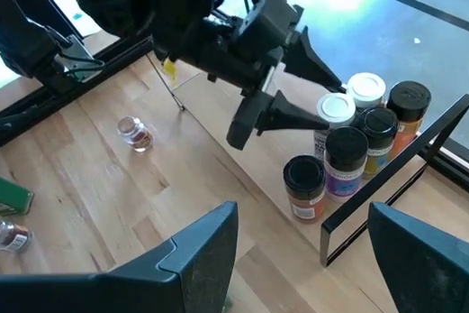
<question>Sliding the orange-labelled jar at pixel <304, 172> straight sideways in the image until it meets the black-lidded jar at pixel <376, 121>, which direction would it travel: left or right?
[1] right
[2] left</question>
<answer>1</answer>
<question>Which way, right or left in the camera view, would the black-lidded jar at pixel <376, 121> need to slide to close the horizontal gap with the orange-labelled jar at pixel <304, 172>?
[1] right
[2] left</question>
<answer>2</answer>
<question>If the photo were mistakenly rotated 180 degrees and then flipped left-to-right, which side of centre would the white-lidded jar at pixel <366, 85> be on, left or right?
[1] left
[2] right</question>
<answer>2</answer>
<question>When handing tools across in bottom-to-top image order, which of the white-lidded jar at pixel <366, 85> or the orange-labelled jar at pixel <304, 172> passes over last?
[1] the white-lidded jar
[2] the orange-labelled jar</question>
<answer>1</answer>
